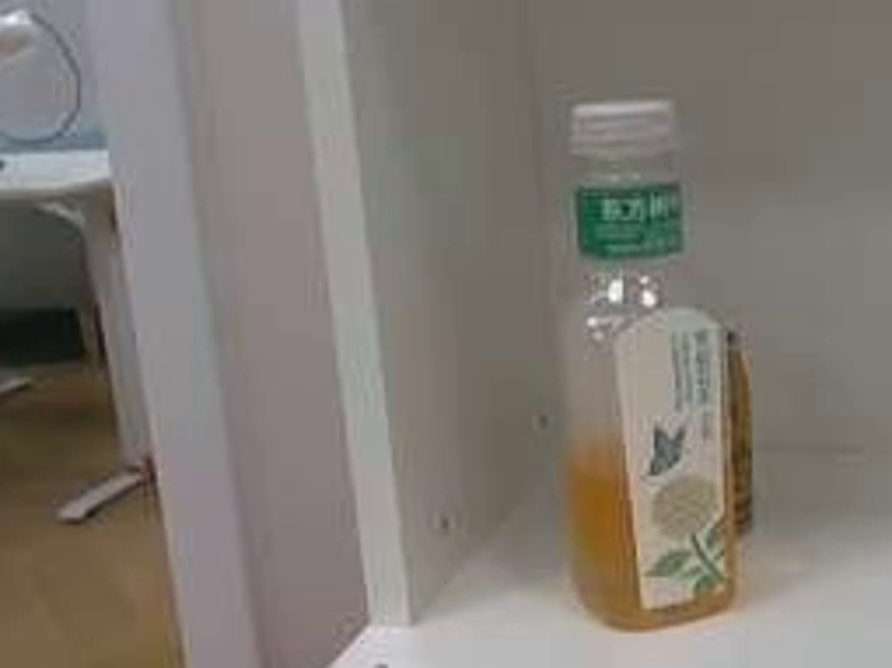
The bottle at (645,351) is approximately 6 centimeters in width.
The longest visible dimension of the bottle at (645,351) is 20 centimeters.
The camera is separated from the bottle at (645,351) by 52 centimeters.
